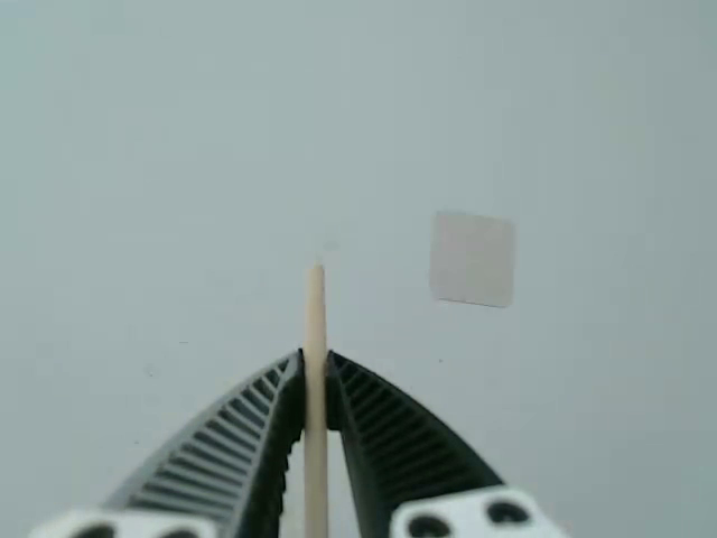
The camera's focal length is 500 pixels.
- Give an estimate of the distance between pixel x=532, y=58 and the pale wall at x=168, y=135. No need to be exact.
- 26 centimeters
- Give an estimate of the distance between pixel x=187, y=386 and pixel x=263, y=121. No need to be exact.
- 17 centimeters
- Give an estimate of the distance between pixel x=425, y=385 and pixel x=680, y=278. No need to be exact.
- 21 centimeters
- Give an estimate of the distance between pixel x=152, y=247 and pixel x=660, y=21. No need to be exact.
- 42 centimeters
